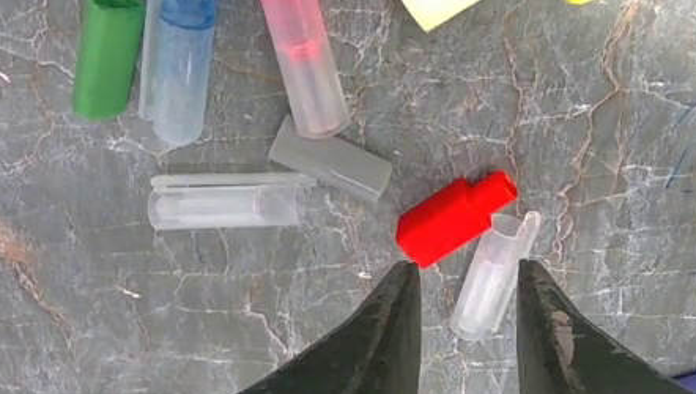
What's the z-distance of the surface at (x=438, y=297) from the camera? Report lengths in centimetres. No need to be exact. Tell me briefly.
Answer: 21 centimetres or so.
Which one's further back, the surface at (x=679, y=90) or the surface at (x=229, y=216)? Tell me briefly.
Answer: It would be the surface at (x=229, y=216).
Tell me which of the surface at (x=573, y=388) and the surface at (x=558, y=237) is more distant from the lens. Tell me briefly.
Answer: Farther: the surface at (x=558, y=237)
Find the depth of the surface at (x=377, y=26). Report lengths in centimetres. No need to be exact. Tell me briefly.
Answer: The camera is 16 centimetres from the surface at (x=377, y=26).
